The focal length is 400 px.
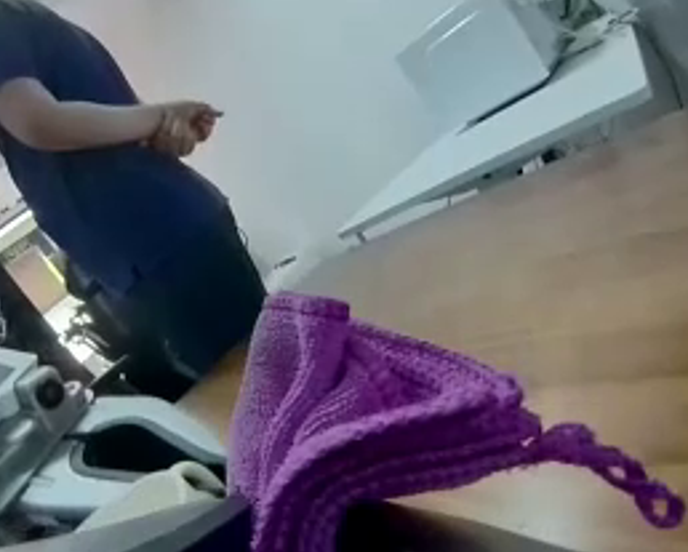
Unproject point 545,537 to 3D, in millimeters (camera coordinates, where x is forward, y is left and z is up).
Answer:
(127, -78, -96)

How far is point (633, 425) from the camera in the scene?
14.3 centimetres

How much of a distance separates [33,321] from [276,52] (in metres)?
1.863

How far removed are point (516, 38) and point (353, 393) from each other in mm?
1016

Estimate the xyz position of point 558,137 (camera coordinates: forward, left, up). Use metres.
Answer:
(0.527, -0.302, 0.196)

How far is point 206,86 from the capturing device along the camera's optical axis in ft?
8.108

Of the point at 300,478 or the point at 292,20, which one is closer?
the point at 300,478

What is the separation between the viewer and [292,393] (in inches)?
3.94

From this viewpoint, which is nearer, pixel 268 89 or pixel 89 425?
pixel 89 425

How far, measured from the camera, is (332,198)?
2400 millimetres

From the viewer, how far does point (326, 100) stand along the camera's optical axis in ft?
6.841

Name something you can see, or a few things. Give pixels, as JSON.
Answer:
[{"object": "cloth", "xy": [345, 412]}]

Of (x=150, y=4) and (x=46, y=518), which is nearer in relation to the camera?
(x=46, y=518)

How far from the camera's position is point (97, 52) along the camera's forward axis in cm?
69.7

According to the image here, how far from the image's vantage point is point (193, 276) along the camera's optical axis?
0.735 meters

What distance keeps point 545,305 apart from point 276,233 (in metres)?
2.623

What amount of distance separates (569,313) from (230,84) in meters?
2.602

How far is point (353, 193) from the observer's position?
2.299 meters
